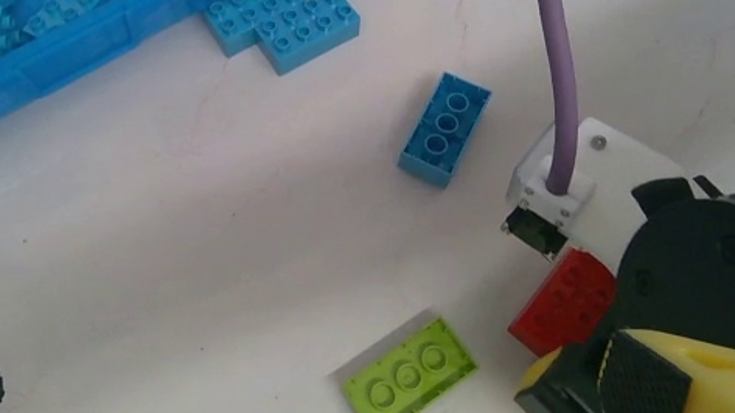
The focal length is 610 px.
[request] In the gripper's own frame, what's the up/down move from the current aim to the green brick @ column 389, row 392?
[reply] Down 17.5 centimetres
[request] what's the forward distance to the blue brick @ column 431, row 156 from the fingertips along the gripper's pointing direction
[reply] 24.2 centimetres
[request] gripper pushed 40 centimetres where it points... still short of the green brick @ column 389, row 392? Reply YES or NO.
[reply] NO
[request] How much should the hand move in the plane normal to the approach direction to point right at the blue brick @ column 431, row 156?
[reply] Right 8.0 centimetres, down 9.0 centimetres
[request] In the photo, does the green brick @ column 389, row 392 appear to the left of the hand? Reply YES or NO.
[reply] NO
